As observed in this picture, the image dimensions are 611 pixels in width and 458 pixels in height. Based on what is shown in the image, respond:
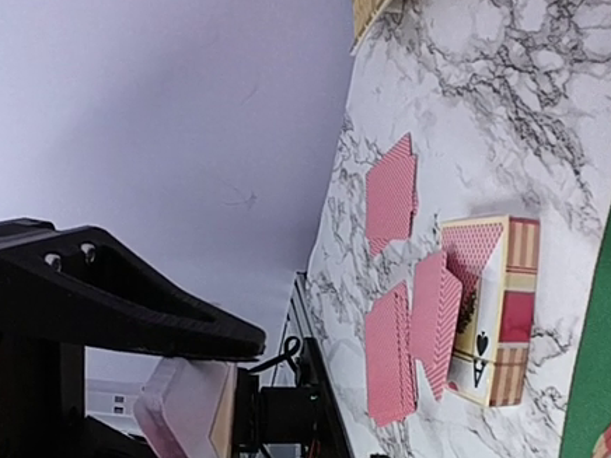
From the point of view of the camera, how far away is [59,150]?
0.518 meters

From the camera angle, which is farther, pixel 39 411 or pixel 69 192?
pixel 69 192

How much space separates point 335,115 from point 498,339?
41.2 cm

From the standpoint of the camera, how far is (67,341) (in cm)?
10.9

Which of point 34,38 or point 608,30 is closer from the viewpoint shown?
point 608,30

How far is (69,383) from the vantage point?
6.24 inches

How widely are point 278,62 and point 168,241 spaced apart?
267mm

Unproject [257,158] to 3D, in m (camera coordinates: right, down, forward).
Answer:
(-0.058, -0.085, 0.580)

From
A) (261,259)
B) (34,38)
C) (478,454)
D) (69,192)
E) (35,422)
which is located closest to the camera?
(35,422)

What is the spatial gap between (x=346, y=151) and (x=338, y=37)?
0.138 meters

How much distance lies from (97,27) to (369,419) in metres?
0.479

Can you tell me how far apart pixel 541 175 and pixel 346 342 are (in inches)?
11.26

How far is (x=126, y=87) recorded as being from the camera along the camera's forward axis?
1.649 feet

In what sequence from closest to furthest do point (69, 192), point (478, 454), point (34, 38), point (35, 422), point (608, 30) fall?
point (35, 422)
point (608, 30)
point (478, 454)
point (34, 38)
point (69, 192)

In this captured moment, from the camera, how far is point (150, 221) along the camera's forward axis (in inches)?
23.29

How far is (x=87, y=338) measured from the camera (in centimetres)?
11.0

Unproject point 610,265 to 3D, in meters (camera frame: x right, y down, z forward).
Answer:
(0.122, 0.014, 0.167)

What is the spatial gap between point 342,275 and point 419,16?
0.263 meters

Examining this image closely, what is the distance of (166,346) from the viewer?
0.383 ft

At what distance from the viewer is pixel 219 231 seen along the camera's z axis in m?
0.620

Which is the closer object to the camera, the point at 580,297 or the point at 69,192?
the point at 580,297

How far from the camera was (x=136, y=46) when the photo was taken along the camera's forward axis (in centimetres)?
48.4

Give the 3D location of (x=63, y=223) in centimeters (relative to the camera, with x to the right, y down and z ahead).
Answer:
(-31.0, -0.8, 56.7)
